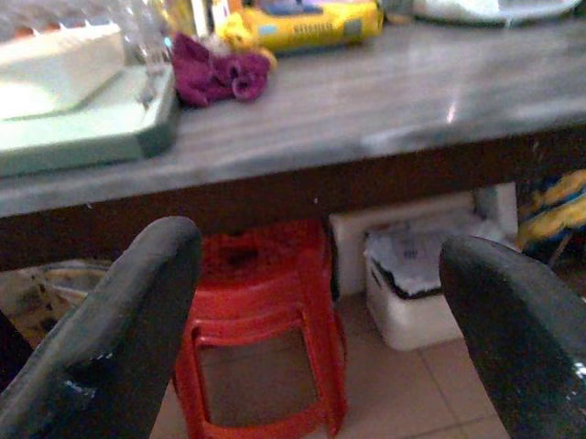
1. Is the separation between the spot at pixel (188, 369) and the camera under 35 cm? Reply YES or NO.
NO
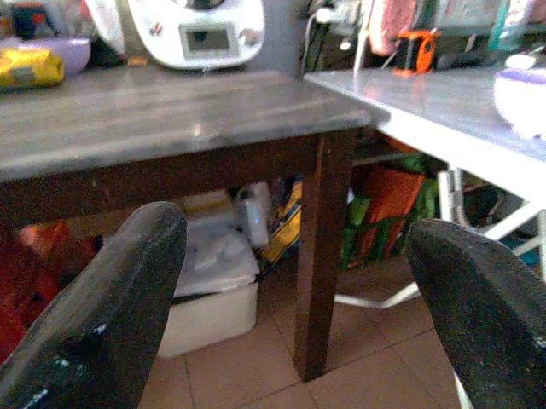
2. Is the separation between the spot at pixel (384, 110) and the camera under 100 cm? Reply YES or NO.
YES
